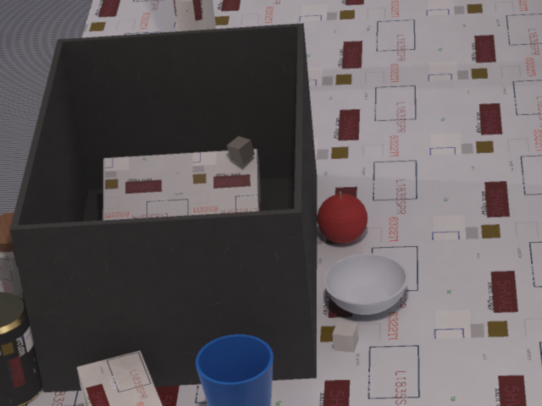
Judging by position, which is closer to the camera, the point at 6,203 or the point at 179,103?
the point at 179,103

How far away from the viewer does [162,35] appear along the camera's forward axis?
2.116 metres

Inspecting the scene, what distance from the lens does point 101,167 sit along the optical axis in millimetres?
2226

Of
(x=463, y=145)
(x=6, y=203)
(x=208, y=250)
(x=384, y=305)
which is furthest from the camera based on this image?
(x=6, y=203)

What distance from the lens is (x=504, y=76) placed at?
2.393 meters

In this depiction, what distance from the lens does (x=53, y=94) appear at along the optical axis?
2046 millimetres

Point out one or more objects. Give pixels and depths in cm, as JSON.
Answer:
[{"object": "bowl", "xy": [366, 282], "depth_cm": 202.7}, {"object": "box", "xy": [179, 185], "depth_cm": 212.2}]

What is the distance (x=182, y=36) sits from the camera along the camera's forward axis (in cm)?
211.6

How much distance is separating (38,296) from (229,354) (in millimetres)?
212

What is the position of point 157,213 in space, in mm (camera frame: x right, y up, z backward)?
(-137, -13, -2111)

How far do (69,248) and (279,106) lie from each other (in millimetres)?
450

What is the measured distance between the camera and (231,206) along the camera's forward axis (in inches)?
82.92

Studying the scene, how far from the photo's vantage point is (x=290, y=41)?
211.6 cm

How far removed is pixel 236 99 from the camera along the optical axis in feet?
7.100

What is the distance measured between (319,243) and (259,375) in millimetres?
381

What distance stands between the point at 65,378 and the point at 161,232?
22.7 centimetres

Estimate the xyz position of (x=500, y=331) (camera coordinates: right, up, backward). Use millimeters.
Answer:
(254, -143, -1942)

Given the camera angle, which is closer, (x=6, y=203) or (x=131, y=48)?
(x=131, y=48)
